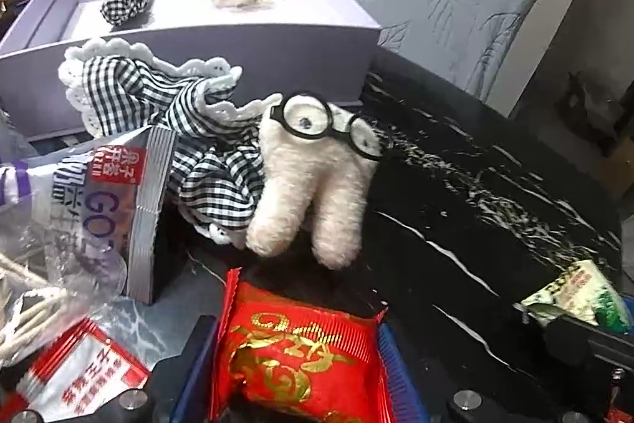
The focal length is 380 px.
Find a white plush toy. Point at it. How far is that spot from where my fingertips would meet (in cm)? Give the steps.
Where the fingertips would meet: pixel (295, 326), depth ~ 13.1 cm
White plush toy: pixel (320, 151), depth ~ 13.2 cm
Ahead = object depth - fingertip depth = 13.2 - 13.1 = 0.1 cm
Right of the fingertips ~ 0.9 cm
Down from the fingertips ~ -6.1 cm
Straight-line distance = sqrt(ahead**2 + right**2 + down**2) = sqrt(0.1**2 + 0.9**2 + (-6.1)**2) = 6.2 cm
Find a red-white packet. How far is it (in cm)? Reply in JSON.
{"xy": [84, 369], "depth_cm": 11.5}
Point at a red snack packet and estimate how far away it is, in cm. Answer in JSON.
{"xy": [292, 357], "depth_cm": 9.6}
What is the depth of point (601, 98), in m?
1.687
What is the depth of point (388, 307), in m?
0.158
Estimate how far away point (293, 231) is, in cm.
13.9
